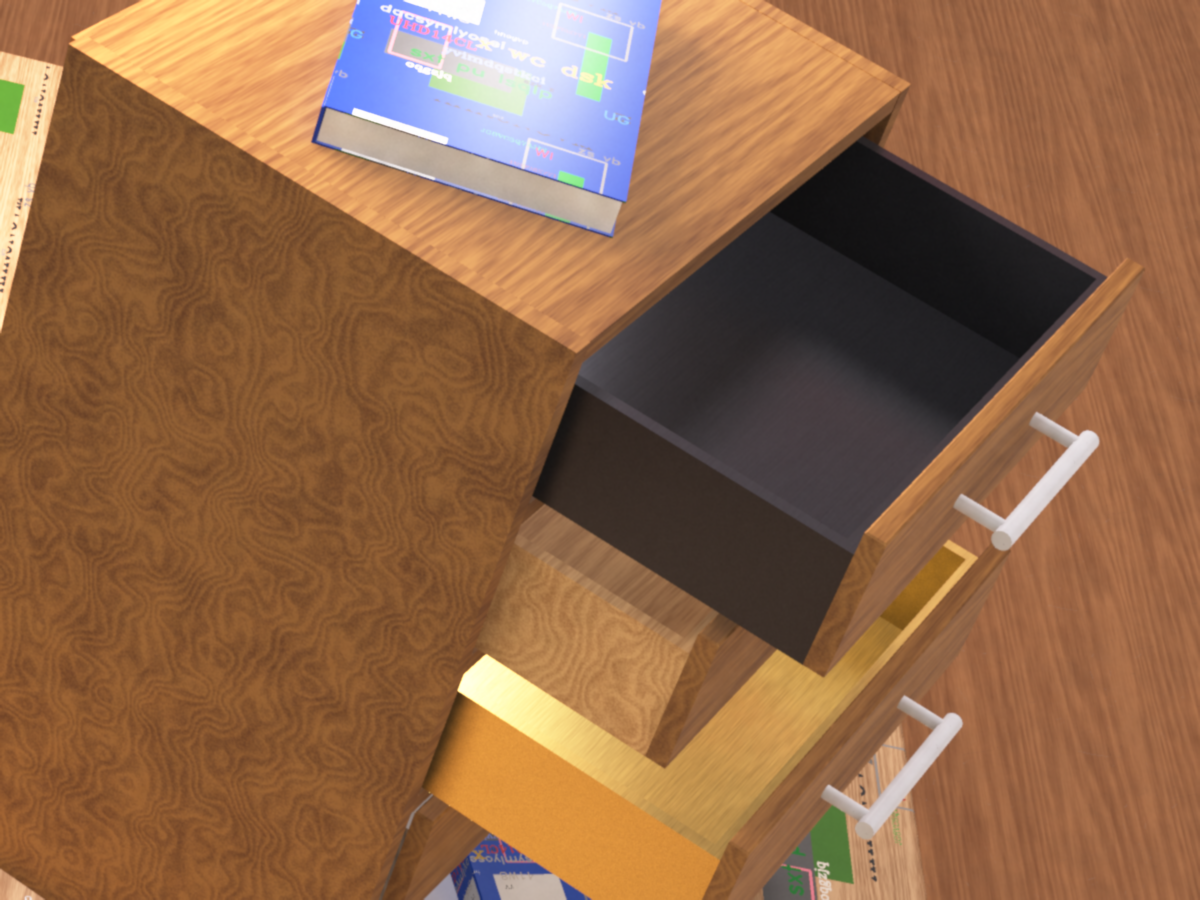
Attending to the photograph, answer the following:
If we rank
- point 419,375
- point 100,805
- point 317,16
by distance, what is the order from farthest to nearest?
point 100,805
point 317,16
point 419,375

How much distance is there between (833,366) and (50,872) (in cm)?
53.6

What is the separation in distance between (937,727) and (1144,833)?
190.1cm

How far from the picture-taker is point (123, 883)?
177.5 cm

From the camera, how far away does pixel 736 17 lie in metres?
1.758

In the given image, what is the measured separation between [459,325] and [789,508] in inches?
7.01

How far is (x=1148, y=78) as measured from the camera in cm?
503.5

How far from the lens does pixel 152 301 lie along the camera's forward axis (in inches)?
62.07

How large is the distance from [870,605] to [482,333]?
0.741 ft

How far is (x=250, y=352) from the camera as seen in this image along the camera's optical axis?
1559 millimetres

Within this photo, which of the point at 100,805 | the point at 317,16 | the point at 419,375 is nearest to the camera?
the point at 419,375

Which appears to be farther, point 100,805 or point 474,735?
point 100,805

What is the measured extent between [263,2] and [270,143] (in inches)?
5.08

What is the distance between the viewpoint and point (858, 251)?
1786mm

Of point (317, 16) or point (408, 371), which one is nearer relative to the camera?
point (408, 371)

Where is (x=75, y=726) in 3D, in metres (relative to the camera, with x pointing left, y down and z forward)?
(0.290, 0.153, 1.739)

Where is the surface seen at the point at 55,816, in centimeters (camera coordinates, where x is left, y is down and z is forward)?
(30.8, 20.7, 177.9)

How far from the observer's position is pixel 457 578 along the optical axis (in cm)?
155.5

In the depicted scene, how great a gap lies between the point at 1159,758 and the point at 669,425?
2.203 meters

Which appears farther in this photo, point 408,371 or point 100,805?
point 100,805

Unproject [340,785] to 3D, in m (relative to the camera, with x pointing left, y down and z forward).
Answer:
(0.137, 0.177, 1.657)

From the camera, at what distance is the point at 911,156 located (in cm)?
461.1

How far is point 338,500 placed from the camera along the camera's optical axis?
1.572m
